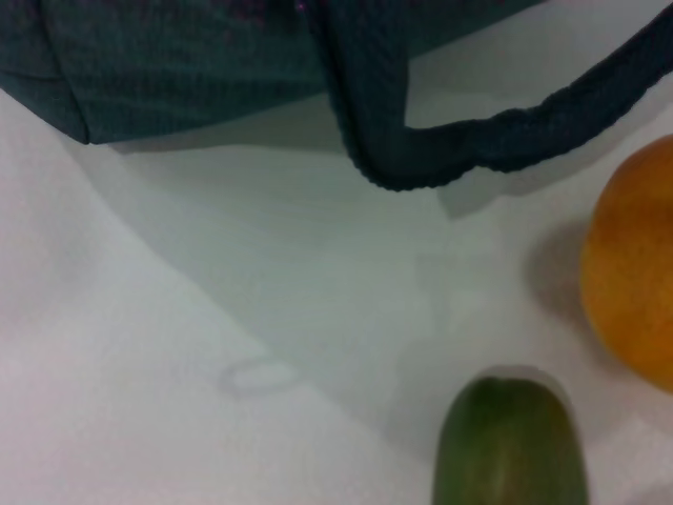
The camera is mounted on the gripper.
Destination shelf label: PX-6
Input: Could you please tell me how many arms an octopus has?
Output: Eight arms
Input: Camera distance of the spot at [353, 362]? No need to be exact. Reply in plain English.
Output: The camera sees the spot at [353, 362] at a depth of 22 centimetres.
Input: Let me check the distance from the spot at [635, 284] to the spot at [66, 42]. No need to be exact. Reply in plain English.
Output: The distance separating the spot at [635, 284] and the spot at [66, 42] is roughly 15 centimetres.
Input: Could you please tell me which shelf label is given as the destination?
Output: The destination shelf label is PX-6.
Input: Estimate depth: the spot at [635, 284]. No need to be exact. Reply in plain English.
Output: The spot at [635, 284] has a depth from the camera of 16 centimetres.
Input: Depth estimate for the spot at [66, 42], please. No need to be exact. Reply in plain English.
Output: Along the camera's viewing axis, the spot at [66, 42] is 15 centimetres out.
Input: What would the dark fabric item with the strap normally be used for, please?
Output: It looks like a bag, which is normally used for carrying things.
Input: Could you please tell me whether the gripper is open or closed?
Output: The gripper's fingers aren't visible
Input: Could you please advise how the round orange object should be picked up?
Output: Gently, with a light grip
